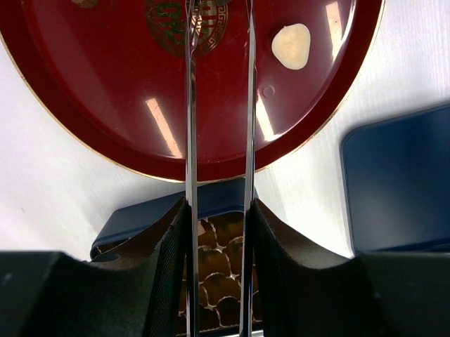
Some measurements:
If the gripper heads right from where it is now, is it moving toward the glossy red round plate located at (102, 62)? Nope
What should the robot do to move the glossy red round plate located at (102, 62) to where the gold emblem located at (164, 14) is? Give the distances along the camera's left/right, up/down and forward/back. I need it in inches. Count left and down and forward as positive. (-2.4, -1.3, -0.8)
